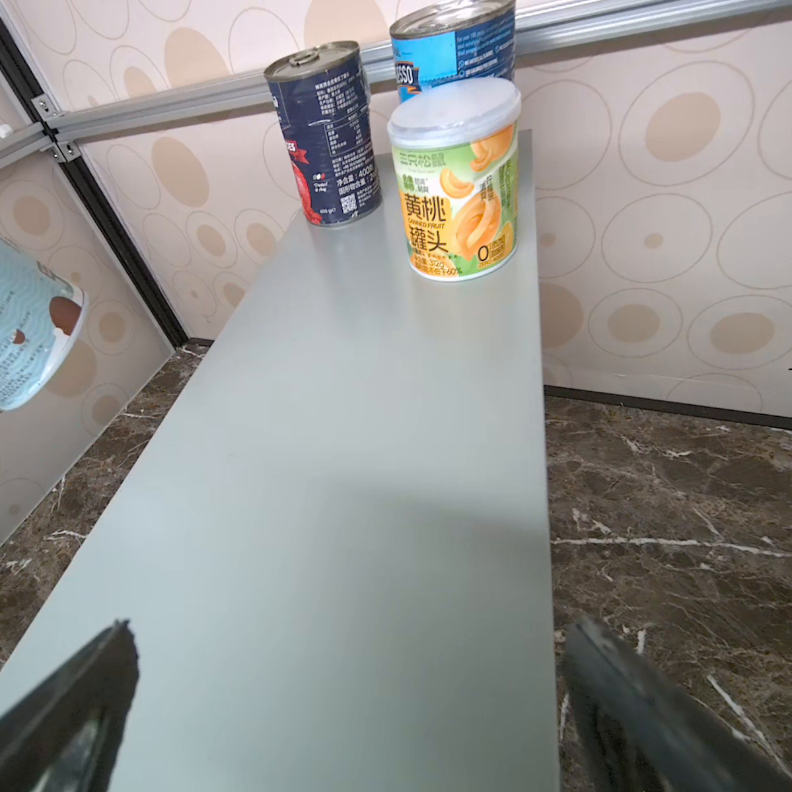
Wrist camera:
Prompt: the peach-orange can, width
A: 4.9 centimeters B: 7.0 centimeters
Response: B

